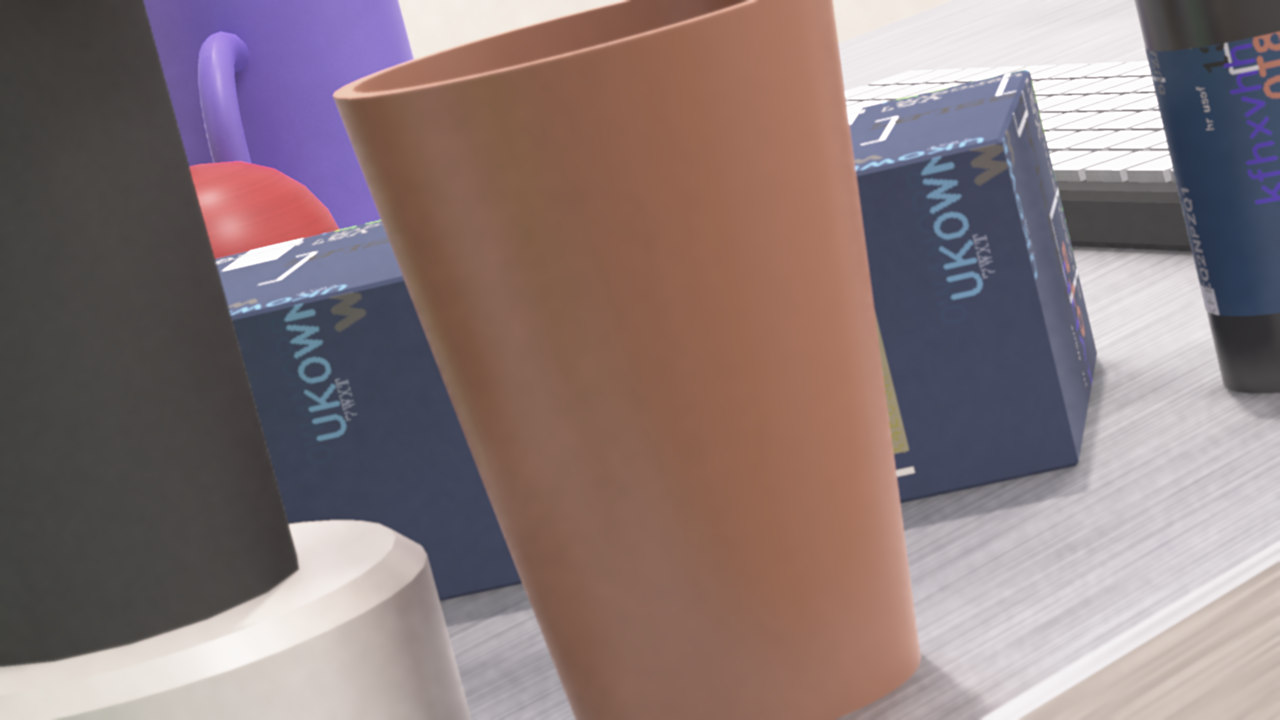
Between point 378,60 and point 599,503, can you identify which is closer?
point 599,503

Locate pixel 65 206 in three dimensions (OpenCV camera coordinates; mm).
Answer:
(-84, -22, 548)

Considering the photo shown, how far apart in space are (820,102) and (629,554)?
7.1cm

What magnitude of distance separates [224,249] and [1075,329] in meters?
0.287

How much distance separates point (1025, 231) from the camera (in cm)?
66.8

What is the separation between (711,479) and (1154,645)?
0.074 meters

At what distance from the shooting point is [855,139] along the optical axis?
28.02 inches

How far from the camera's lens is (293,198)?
0.957 meters

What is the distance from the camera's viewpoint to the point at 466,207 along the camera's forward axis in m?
0.533

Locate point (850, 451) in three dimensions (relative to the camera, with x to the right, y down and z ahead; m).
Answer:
(0.031, 0.013, 0.549)

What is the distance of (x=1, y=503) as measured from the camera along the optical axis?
0.555m

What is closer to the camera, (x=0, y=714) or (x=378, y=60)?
(x=0, y=714)

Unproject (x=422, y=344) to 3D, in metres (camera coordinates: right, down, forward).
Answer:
(-0.040, -0.003, 0.686)

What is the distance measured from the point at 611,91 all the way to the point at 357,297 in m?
0.172

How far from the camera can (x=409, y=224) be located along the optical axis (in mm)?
543

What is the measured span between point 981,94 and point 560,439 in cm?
21.5

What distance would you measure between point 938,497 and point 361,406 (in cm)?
10.7

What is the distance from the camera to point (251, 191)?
95.2 centimetres

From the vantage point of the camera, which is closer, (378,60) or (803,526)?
(803,526)

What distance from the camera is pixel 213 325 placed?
22.33 inches

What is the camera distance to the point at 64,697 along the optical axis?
54.1 centimetres
